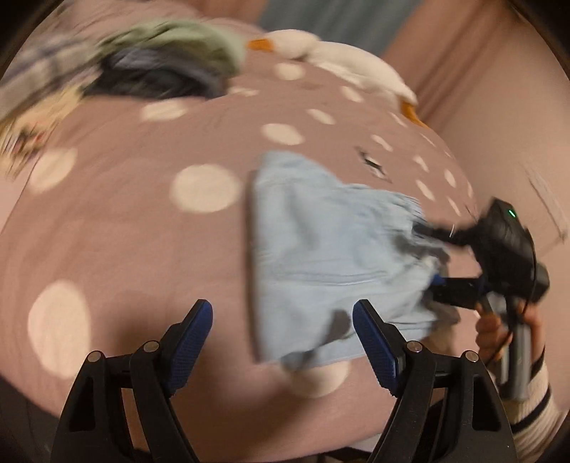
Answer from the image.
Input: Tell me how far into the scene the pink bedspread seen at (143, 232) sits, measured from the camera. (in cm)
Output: From where the picture was taken, the pink bedspread seen at (143, 232) is about 15.4 centimeters away.
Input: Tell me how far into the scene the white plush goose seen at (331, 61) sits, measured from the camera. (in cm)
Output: From where the picture was taken, the white plush goose seen at (331, 61) is about 59.5 centimeters away.
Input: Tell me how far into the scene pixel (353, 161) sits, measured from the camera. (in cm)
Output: From where the picture was taken, pixel (353, 161) is about 37.3 centimeters away.
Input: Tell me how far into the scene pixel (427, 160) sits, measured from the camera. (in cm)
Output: From where the picture was taken, pixel (427, 160) is about 60.8 centimeters away.
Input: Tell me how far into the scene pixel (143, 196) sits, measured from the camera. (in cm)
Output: From where the picture was taken, pixel (143, 196) is about 17.0 centimeters away.
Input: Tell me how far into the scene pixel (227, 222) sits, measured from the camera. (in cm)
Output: From where the picture was taken, pixel (227, 222) is about 19.3 centimeters away.
